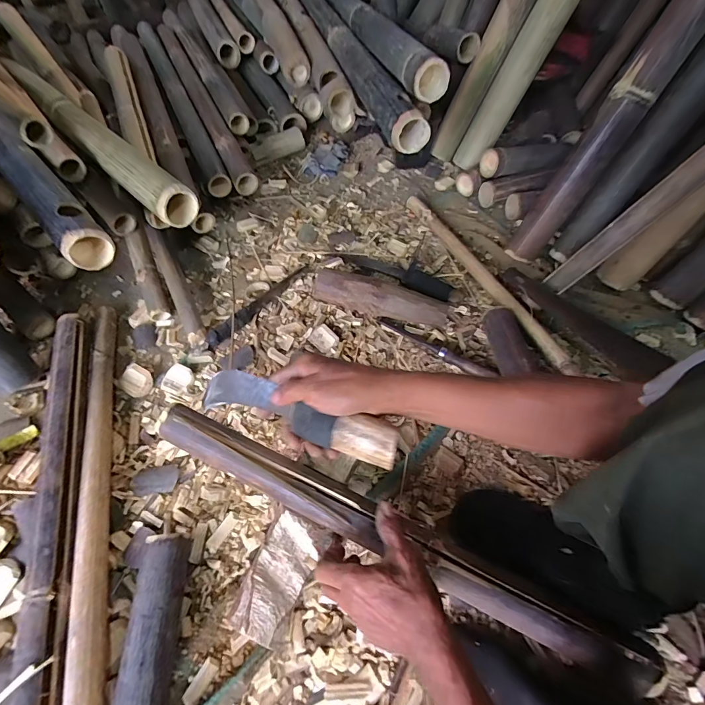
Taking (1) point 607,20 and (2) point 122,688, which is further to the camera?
(1) point 607,20

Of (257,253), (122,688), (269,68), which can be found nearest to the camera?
(122,688)

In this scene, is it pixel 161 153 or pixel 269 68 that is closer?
pixel 161 153

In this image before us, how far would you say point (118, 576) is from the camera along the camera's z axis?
497 mm

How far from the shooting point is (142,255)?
713 millimetres

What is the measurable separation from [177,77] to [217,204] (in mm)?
381

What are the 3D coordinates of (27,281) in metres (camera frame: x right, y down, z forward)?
(-0.701, -0.155, 0.764)

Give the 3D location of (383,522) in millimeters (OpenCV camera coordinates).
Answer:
(34, 195, 437)

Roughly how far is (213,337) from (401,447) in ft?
1.255

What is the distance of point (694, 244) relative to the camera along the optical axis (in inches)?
27.57

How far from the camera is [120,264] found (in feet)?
2.581

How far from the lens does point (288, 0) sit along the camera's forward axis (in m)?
0.971

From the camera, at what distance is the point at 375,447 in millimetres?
366

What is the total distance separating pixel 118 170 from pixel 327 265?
1.355ft

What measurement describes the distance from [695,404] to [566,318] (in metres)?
0.518

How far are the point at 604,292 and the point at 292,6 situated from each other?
3.461 feet

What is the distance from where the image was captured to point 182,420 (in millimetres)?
487

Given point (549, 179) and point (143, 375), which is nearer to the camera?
point (143, 375)

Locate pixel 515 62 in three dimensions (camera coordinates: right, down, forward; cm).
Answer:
(35.7, -64.0, 82.2)

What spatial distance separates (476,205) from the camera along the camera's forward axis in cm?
88.3

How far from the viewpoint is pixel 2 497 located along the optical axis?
0.542m

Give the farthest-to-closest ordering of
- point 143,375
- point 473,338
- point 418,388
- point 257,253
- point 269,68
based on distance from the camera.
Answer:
point 269,68 > point 257,253 > point 473,338 > point 143,375 > point 418,388

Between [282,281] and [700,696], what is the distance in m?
0.825
